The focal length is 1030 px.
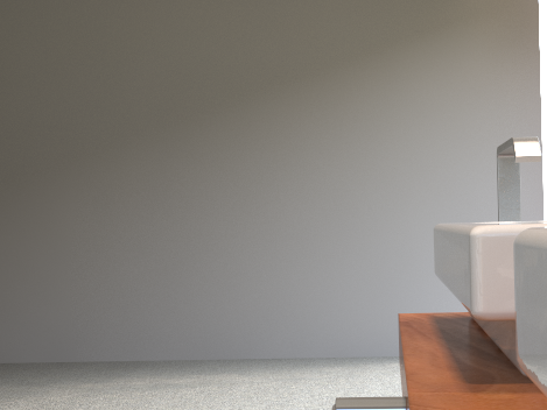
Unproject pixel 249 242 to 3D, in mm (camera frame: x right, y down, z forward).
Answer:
(-156, 244, 6642)

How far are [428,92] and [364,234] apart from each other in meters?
0.99

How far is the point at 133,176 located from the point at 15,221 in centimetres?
84

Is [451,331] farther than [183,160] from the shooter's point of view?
No

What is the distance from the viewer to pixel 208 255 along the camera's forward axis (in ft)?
21.9

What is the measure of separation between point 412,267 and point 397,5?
65.5 inches

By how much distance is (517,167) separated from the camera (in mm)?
1831

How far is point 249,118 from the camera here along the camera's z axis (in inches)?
262

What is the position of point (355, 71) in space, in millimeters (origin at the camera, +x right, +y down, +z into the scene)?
(519, -847, 6581)

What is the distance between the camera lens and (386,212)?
21.5 ft

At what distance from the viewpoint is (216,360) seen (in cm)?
661

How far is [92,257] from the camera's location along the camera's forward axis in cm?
675

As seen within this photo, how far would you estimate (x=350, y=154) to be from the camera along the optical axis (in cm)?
658

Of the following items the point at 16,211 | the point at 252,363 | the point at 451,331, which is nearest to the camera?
the point at 451,331

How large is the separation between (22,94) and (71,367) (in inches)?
71.1

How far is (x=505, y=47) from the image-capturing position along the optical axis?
6484 mm

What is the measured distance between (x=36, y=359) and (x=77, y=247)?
2.56 feet

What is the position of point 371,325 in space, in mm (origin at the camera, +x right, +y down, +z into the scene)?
(624, 769, 6547)

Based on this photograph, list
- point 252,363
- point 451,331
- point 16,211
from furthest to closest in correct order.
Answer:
point 16,211
point 252,363
point 451,331

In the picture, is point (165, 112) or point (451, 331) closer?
point (451, 331)

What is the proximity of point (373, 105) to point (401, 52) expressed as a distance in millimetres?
374

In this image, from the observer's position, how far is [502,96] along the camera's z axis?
648 centimetres
